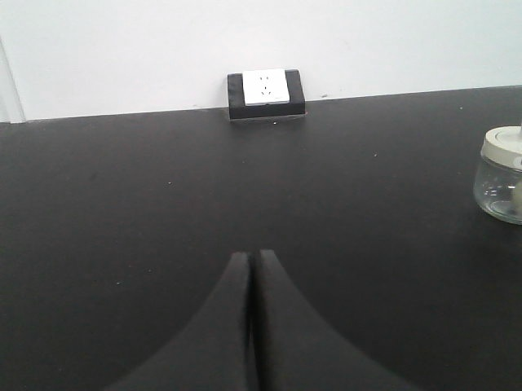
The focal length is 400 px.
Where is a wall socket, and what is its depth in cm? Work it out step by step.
Pixel: (265, 87)
Endpoints: (243, 88), (287, 85)
Span in pixels = √((287 − 243)² + (88 − 85)²) = 44 px
Physical span ≈ 8.5 cm
Distance from the camera = focal length × physical span ÷ span in pixels = 400 × 8.5 ÷ 44 = 77.3 cm
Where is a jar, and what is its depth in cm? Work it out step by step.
Pixel: (497, 189)
Endpoints: (497, 128), (497, 217)
Span in pixels = 217 − 128 = 89 px
Physical span ≈ 9.0 cm
Distance from the camera = focal length × physical span ÷ span in pixels = 400 × 9.0 ÷ 89 = 40.4 cm
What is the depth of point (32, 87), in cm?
80.4
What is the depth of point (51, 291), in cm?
35.2
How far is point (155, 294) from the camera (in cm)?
34.1
